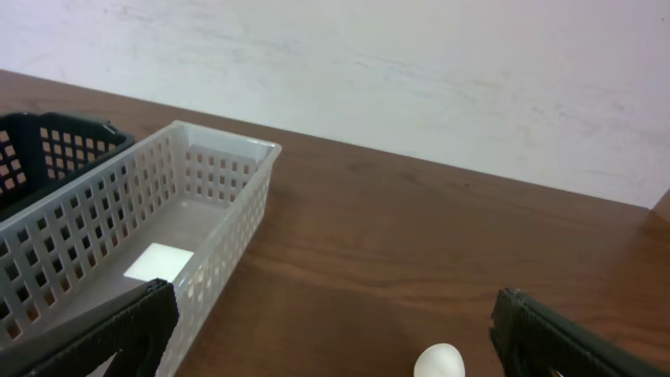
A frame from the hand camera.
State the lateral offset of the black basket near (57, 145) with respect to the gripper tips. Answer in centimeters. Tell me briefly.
About 27.8 cm to the left.
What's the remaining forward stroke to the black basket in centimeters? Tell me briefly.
25.1 cm more.
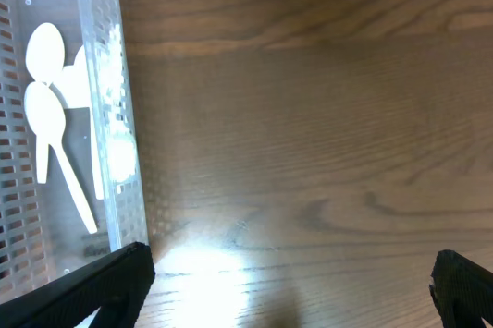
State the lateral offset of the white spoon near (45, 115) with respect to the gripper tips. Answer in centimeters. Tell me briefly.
About 25.8 cm to the left.
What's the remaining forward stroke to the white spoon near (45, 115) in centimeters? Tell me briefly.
22.8 cm more.
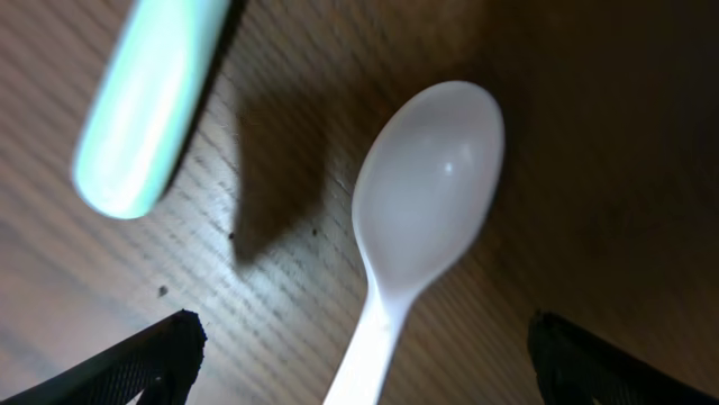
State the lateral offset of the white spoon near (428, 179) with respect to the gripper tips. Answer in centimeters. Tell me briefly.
About 1.7 cm to the right.
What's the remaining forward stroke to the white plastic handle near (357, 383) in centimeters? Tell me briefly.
1.4 cm more.
